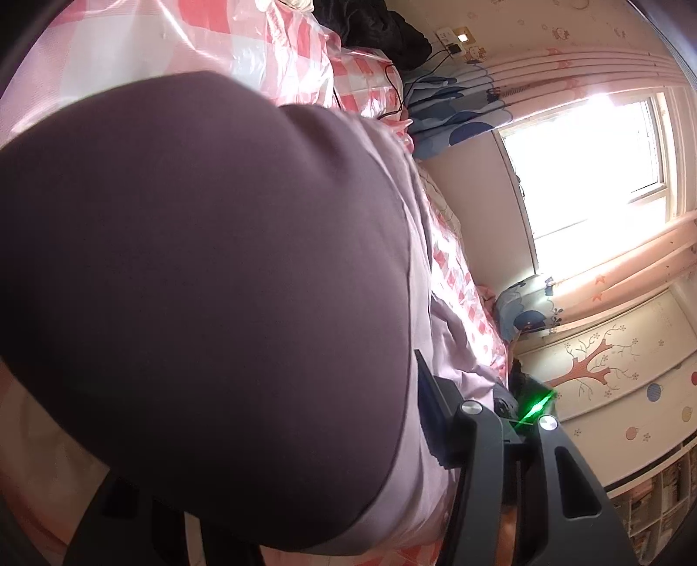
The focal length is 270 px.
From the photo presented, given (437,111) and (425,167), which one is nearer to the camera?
(437,111)

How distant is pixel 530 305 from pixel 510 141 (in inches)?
37.01

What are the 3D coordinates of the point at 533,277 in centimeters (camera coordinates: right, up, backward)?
(108.9, 11.2, -132.4)

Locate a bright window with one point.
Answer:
(579, 144)

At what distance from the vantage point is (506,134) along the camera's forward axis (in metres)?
0.906

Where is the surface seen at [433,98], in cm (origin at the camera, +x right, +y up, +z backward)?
(31.1, 73.3, -76.9)

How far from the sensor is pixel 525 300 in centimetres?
134.2

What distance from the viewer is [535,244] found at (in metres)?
1.233

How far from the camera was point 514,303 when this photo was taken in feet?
4.490

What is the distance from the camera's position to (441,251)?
79.5 centimetres

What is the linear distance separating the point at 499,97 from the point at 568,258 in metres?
1.028

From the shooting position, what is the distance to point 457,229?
1046 mm

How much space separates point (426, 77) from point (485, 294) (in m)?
1.193

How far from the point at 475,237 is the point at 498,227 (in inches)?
5.48

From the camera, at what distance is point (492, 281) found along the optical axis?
1445 millimetres

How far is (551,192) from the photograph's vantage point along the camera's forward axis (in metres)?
1.103

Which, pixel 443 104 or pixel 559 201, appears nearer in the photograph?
pixel 443 104

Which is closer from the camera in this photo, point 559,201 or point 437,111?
point 437,111
